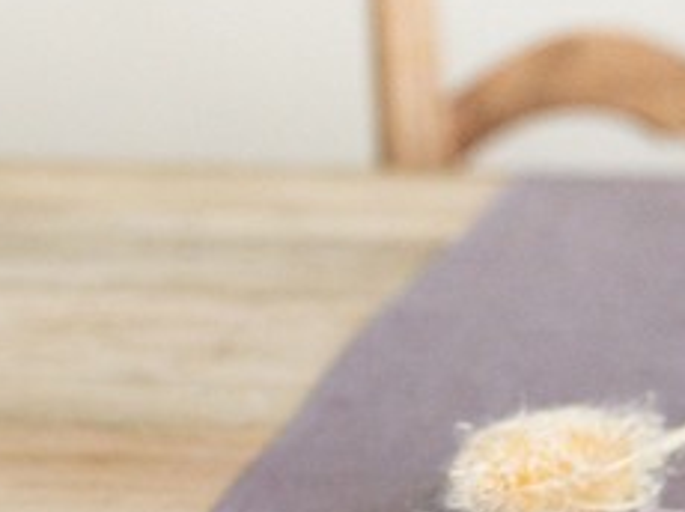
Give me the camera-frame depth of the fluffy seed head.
178 cm
